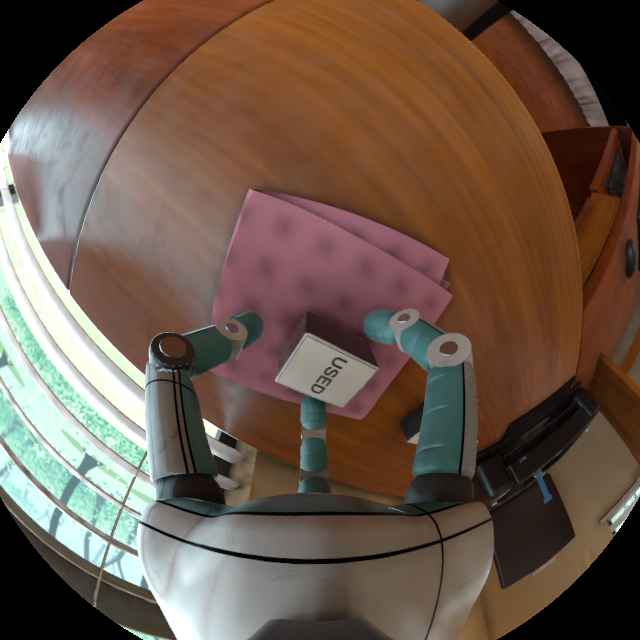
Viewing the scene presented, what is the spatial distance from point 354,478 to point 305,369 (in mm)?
292

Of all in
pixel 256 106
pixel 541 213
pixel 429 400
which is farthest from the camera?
pixel 541 213

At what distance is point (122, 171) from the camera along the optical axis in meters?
0.10

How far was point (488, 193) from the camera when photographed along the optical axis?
12.0 cm

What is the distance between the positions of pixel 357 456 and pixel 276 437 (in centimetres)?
11.5

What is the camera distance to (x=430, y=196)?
125 millimetres

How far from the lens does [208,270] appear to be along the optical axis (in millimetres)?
144

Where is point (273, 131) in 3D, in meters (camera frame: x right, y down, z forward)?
(-0.030, -0.123, 0.104)

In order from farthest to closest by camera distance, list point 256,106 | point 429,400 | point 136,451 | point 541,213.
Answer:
point 136,451
point 541,213
point 256,106
point 429,400

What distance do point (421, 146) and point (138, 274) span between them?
0.24 m

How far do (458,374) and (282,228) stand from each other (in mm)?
117

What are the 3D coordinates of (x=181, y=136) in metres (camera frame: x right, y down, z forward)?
(-0.100, -0.133, 0.097)

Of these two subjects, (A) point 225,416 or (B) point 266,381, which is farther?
(A) point 225,416

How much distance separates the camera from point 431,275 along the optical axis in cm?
14.1

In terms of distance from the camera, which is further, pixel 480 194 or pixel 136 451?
pixel 136 451

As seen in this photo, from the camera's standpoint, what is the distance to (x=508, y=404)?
0.781 feet

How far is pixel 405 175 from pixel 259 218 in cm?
10.1

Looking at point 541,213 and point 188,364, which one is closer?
point 188,364

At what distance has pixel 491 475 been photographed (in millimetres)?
243

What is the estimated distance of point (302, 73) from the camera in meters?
0.08

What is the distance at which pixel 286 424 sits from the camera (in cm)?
21.8

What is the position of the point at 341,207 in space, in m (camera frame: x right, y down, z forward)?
(0.014, -0.073, 0.130)

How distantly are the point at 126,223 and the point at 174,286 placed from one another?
7.5cm
